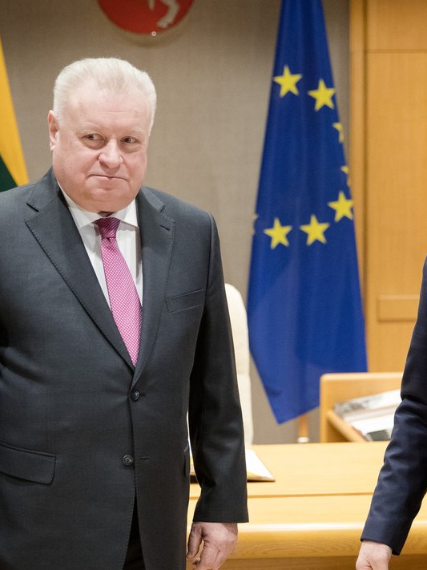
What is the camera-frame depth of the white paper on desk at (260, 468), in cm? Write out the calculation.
Edge pixels: (253, 449), (253, 482)
Physical span across the line of sight ≈ 9.5 cm
Span in the image = 482 − 449 = 33 px
Focal length ≈ 910 px
Depth = focal length × physical span / span in the image = 910 × 9.5 / 33 = 262.0 cm
